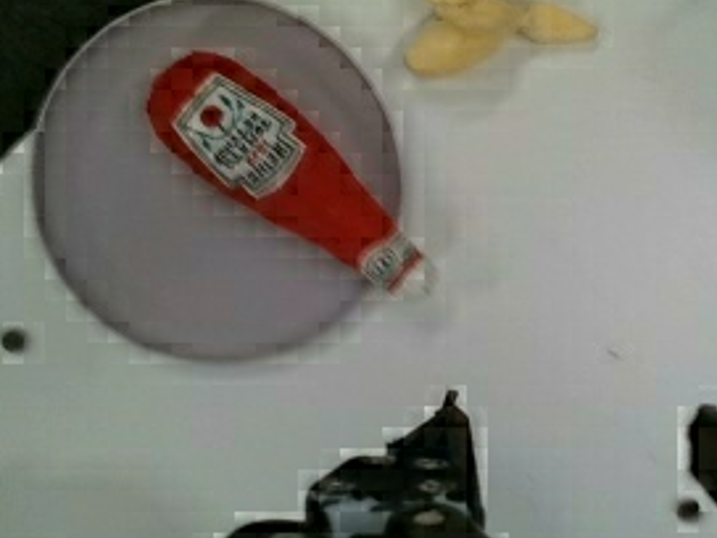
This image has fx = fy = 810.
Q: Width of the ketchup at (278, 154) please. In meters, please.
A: 0.060 m.
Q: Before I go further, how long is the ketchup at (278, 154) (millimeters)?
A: 203 mm.
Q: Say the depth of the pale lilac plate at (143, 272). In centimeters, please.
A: 51.2 cm.
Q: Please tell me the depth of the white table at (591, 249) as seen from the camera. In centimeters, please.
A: 55.6 cm.
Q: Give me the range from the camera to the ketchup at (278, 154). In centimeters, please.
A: 48.4 cm.
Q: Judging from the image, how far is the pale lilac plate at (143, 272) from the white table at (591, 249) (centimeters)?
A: 29.5 cm.
